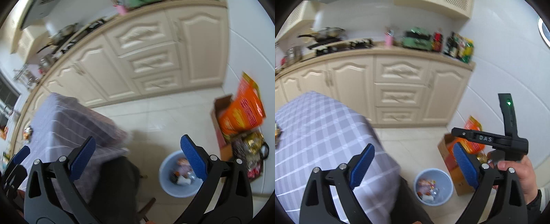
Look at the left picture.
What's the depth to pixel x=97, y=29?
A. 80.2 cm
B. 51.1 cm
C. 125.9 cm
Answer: B.
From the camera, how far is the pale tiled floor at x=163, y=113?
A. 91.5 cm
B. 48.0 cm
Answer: A.
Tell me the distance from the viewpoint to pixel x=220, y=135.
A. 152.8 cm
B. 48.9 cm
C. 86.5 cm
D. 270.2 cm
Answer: B.
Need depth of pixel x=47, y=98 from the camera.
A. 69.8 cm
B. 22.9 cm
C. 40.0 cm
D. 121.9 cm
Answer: C.
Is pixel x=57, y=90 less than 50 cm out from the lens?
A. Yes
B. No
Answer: B.
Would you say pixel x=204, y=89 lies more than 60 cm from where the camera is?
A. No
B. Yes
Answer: B.
